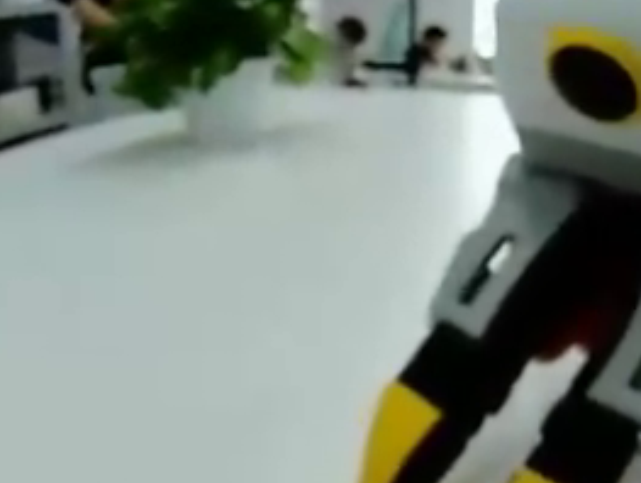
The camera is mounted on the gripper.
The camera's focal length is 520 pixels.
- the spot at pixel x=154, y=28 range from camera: 67.0 cm
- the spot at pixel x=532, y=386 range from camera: 21.3 cm
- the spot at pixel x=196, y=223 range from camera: 42.8 cm
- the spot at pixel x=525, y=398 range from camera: 20.5 cm
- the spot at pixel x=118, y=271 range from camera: 33.9 cm
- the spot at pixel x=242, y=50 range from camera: 70.5 cm
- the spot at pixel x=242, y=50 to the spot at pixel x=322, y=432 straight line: 63.3 cm
